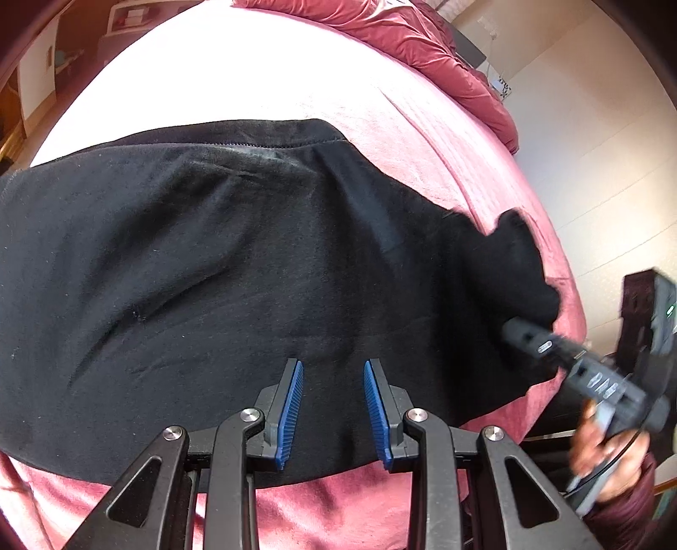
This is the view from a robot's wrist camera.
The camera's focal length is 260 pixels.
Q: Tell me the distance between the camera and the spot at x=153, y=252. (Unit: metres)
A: ~0.131 meters
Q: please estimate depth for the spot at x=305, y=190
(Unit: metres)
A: ~0.196 meters
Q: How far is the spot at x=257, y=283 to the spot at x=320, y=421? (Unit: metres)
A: ~0.099 meters
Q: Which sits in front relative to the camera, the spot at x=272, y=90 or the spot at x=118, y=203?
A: The spot at x=118, y=203
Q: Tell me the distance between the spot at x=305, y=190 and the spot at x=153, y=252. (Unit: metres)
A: ~0.124 meters
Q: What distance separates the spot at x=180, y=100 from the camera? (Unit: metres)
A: ~0.175 meters
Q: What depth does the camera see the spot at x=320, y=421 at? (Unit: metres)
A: ~0.157 meters
